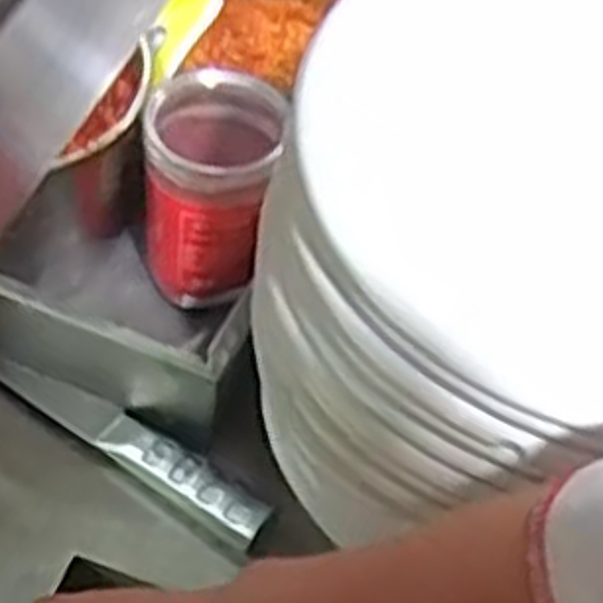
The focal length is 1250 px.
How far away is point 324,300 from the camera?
0.539 metres

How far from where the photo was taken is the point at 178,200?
0.717 meters

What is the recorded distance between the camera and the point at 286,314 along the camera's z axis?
58.0 centimetres

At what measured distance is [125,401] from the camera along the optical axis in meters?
0.727

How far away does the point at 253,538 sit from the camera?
0.676 meters

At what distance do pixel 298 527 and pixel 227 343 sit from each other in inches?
4.26

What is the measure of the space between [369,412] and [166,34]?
12.45 inches

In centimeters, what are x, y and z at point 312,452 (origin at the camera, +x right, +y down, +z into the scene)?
(0.5, 7.4, 60.6)

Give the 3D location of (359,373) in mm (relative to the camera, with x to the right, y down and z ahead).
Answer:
(25, 32, 544)

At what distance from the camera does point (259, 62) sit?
2.835 feet

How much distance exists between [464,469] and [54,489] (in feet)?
0.896

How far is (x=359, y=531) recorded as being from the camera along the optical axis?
626mm

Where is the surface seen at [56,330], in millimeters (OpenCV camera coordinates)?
(-139, 16, 703)

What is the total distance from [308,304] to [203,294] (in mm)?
218

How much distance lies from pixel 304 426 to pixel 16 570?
0.625 ft

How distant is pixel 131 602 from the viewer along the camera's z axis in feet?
1.530

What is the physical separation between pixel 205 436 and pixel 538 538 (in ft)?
1.104

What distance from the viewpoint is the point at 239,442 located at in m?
0.699
